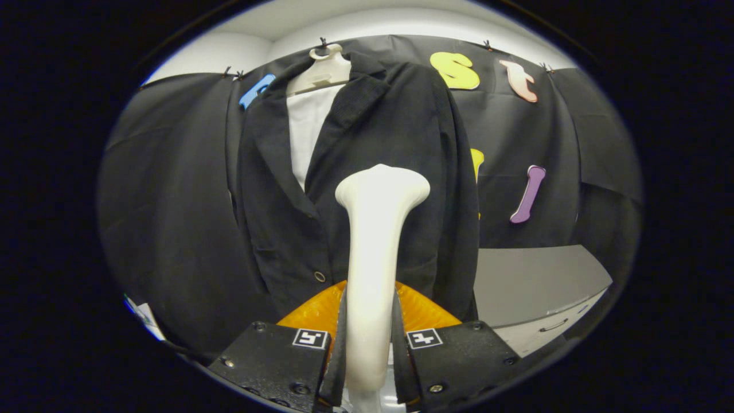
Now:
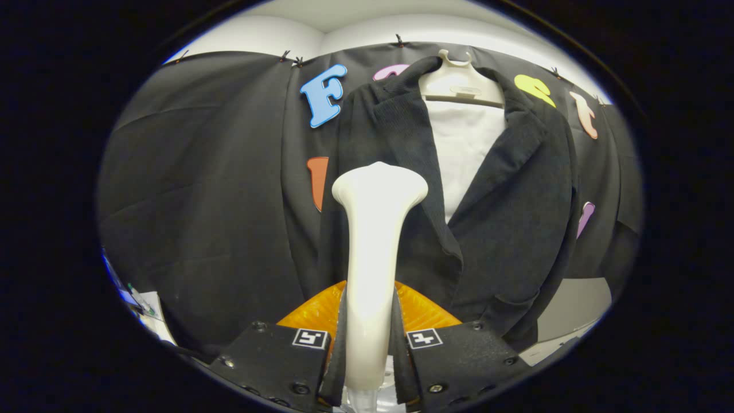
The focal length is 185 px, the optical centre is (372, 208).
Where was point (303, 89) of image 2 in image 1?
[241, 101]
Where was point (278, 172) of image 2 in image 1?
[225, 179]
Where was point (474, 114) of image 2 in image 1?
[321, 95]
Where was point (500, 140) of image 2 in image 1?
[332, 108]
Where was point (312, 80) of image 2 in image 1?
[249, 91]
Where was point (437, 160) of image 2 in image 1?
[290, 141]
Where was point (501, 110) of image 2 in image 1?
[345, 84]
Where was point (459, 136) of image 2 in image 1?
[309, 117]
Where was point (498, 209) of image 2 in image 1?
[340, 170]
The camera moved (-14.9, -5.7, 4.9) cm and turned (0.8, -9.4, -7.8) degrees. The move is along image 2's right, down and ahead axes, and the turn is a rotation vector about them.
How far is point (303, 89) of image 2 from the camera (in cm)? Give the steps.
Same point in image 1: (241, 101)
Lens distortion: too large to triangulate
Depth by eye ≈ 67.1 cm
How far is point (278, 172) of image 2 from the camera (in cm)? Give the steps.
Same point in image 1: (225, 179)
Lens distortion: too large to triangulate
Depth by eye ≈ 73.1 cm
